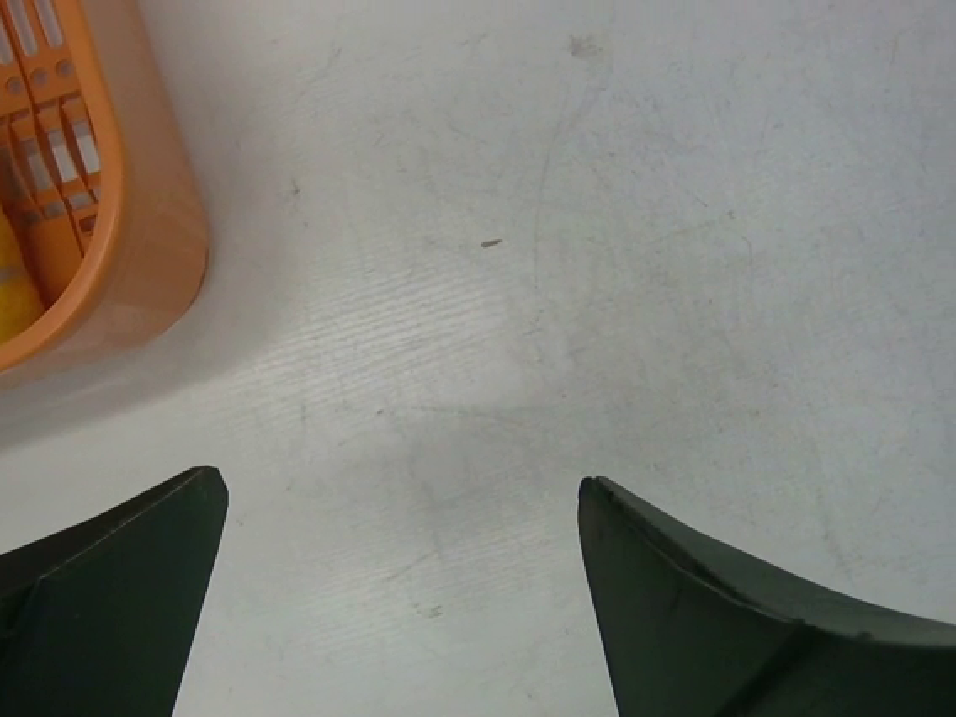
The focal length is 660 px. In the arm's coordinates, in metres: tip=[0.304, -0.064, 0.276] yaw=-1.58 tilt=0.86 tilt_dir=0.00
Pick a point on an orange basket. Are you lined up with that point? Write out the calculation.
Orange basket: pixel (51, 83)
Spot straight below the gripper: (427, 427)
Offset right in the picture ≈ -0.224 m
Offset up in the picture ≈ 0.205 m
Picture right, in the arm's axes = (cos(yaw), sin(yaw)) = (cos(-1.58), sin(-1.58)) = (-0.009, -1.000)
Picture up, in the arm's axes = (-sin(yaw), cos(yaw)) = (1.000, -0.009)
Move = offset right * picture right + offset up * picture up = -0.224 * (-0.009, -1.000) + 0.205 * (1.000, -0.009) = (0.207, 0.222) m
Goal = tip + move = (0.304, -0.064) + (0.207, 0.222) = (0.511, 0.158) m
Length of the move = sqrt(0.207^2 + 0.222^2) = 0.304 m
Lined up (within 0.02 m)? 0.304 >= 0.02, so no
